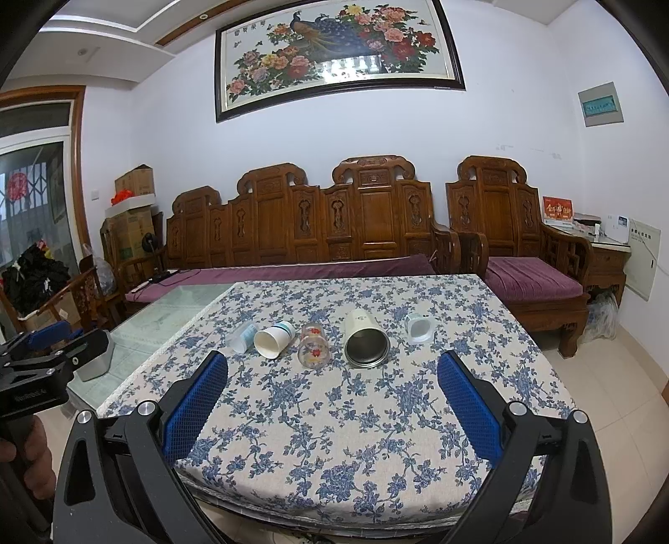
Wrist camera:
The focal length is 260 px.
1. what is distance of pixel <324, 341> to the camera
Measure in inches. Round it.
20 in
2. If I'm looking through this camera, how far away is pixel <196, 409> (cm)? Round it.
8 cm
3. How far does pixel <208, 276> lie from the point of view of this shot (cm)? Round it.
161 cm
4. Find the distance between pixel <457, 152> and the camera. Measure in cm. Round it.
137 cm
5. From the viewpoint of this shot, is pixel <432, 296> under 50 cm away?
no
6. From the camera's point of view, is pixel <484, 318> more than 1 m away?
no
